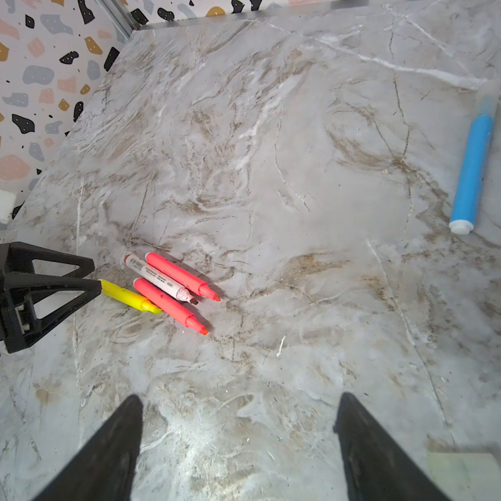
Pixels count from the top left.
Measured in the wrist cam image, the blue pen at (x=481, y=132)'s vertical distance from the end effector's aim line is 6.3 centimeters up.
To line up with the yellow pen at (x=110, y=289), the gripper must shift left.
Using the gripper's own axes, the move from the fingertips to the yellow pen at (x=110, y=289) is 16.2 centimeters to the left, 12.0 centimeters down and 24.0 centimeters forward.
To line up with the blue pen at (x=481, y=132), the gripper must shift right.
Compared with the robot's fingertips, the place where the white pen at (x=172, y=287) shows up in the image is higher.
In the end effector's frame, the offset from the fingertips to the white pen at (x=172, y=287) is 7.2 centimeters to the left, 9.0 centimeters down and 20.0 centimeters forward.
